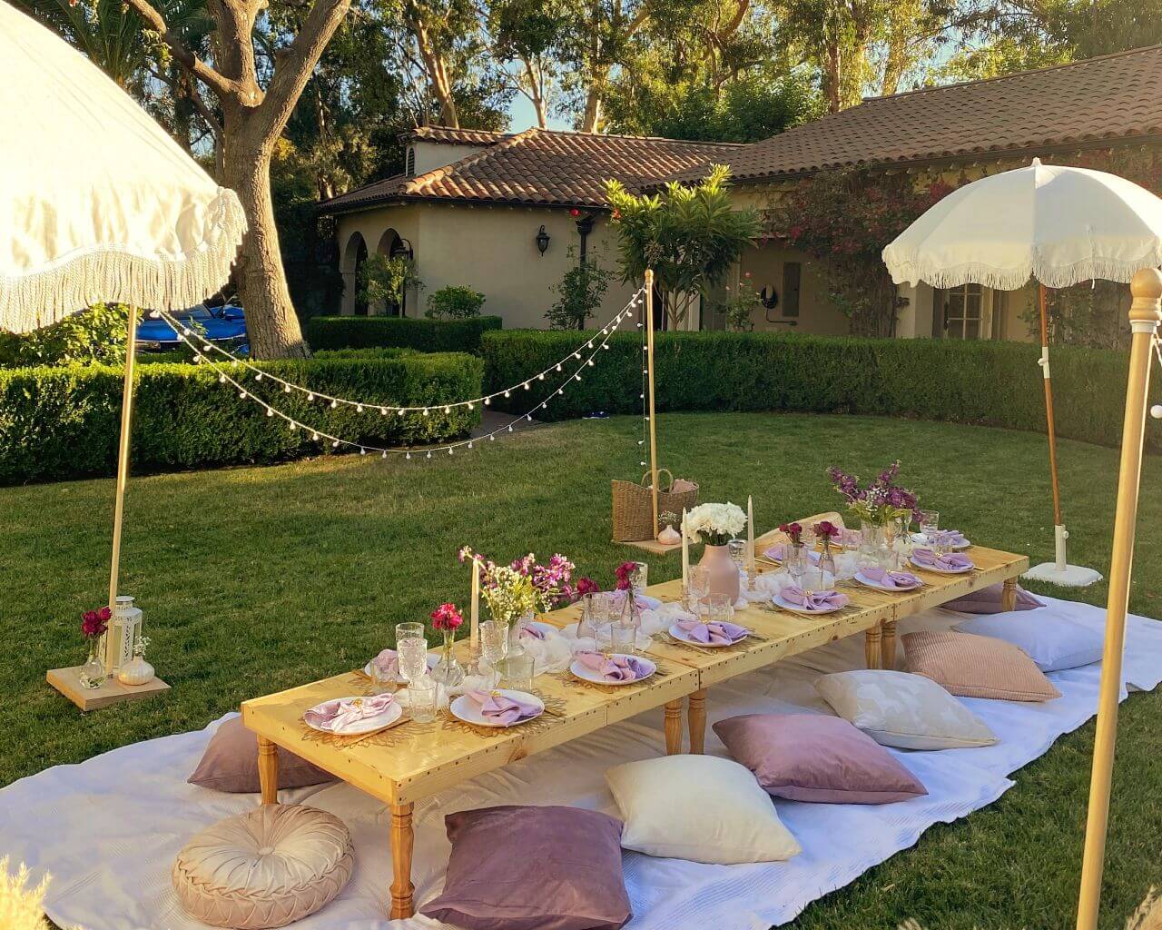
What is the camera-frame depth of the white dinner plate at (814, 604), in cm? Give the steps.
Edges: (772, 603), (848, 602)
Real size across the line of sight ~ 36.7 cm
Size in the image = sqrt((848 - 772)**2 + (603 - 602)**2) = 76 px
Focal length ~ 1100 px
Depth = focal length * real size / size in the image = 1100 * 36.7 / 76 = 531.2 cm
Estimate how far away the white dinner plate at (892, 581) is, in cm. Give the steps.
Edges: (853, 575), (924, 584)
Real size across the line of sight ~ 36.9 cm
Size in the image = sqrt((924 - 853)**2 + (584 - 575)**2) = 72 px
Depth = focal length * real size / size in the image = 1100 * 36.9 / 72 = 563.8 cm
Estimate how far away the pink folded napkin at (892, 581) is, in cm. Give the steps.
Edges: (853, 575), (923, 584)
Real size across the line of sight ~ 36.6 cm
Size in the image = sqrt((923 - 853)**2 + (584 - 575)**2) = 71 px
Depth = focal length * real size / size in the image = 1100 * 36.6 / 71 = 567.0 cm
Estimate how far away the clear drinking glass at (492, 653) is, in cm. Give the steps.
Edges: (493, 620), (493, 687)
Real size across the line of sight ~ 26.0 cm
Size in the image = 687 - 620 = 67 px
Depth = focal length * real size / size in the image = 1100 * 26.0 / 67 = 426.9 cm
